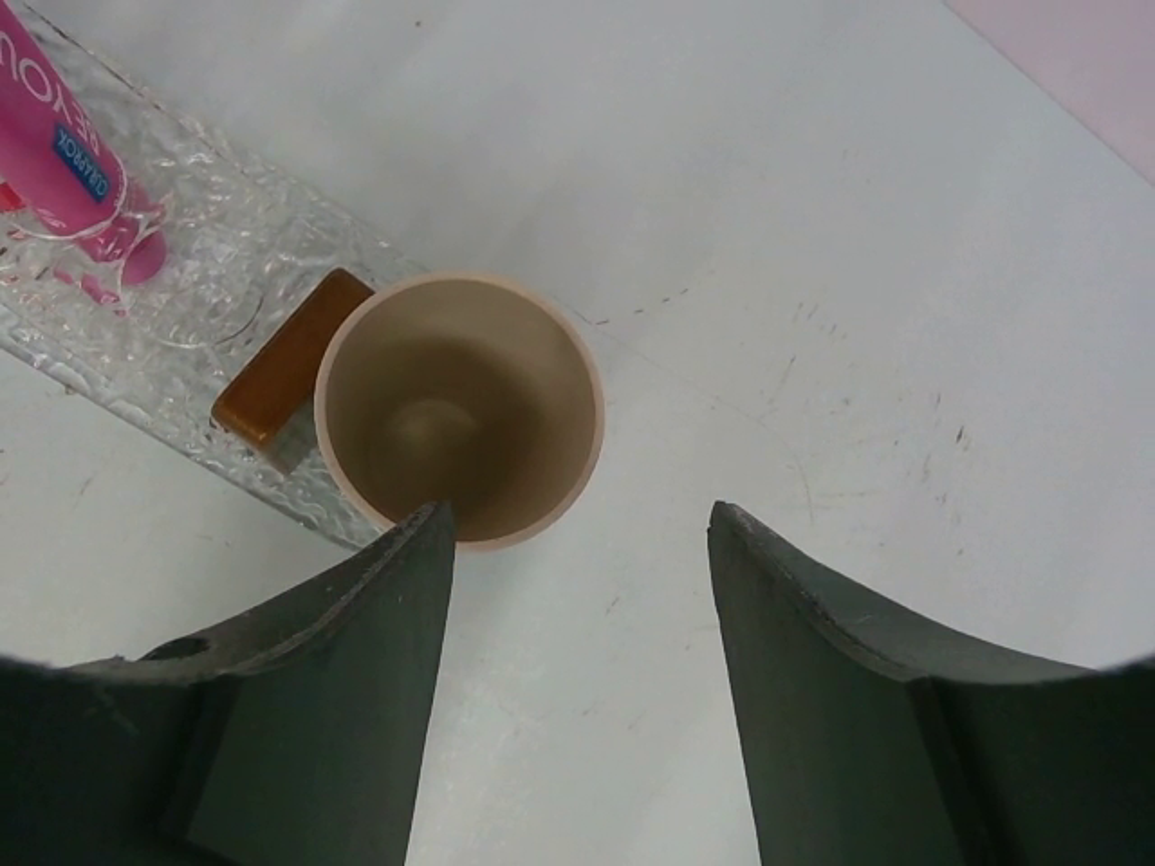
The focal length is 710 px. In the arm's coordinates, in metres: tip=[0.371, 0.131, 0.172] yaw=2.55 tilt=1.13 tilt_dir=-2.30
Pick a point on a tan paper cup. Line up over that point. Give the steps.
Tan paper cup: pixel (459, 388)
Spot straight below the gripper: (531, 537)
Gap right in the image ≈ -0.013 m
Gap up in the image ≈ 0.065 m
Image right, in the arm's axes = (cos(yaw), sin(yaw)) = (cos(2.55), sin(2.55)) = (-0.830, 0.558)
Image up, in the arm's axes = (-sin(yaw), cos(yaw)) = (-0.558, -0.830)
Move = gap right * image right + gap up * image up = -0.013 * (-0.830, 0.558) + 0.065 * (-0.558, -0.830) = (-0.025, -0.061) m
Goal = tip + move = (0.371, 0.131) + (-0.025, -0.061) = (0.346, 0.070) m
Length of the move = sqrt((-0.025)^2 + (-0.061)^2) = 0.066 m
Lined up already (within 0.02 m)? 0.066 >= 0.02, so no
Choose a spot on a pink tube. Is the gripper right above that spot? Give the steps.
Pink tube: pixel (58, 163)
Spot straight below the gripper: (531, 537)
Gap right in the image ≈ -0.130 m
Gap up in the image ≈ 0.098 m
Image right, in the arm's axes = (cos(yaw), sin(yaw)) = (cos(2.55), sin(2.55)) = (-0.830, 0.558)
Image up, in the arm's axes = (-sin(yaw), cos(yaw)) = (-0.558, -0.830)
Move = gap right * image right + gap up * image up = -0.130 * (-0.830, 0.558) + 0.098 * (-0.558, -0.830) = (0.053, -0.154) m
Goal = tip + move = (0.371, 0.131) + (0.053, -0.154) = (0.424, -0.023) m
Length of the move = sqrt(0.053^2 + (-0.154)^2) = 0.163 m
Lined up (within 0.02 m)? 0.163 >= 0.02, so no
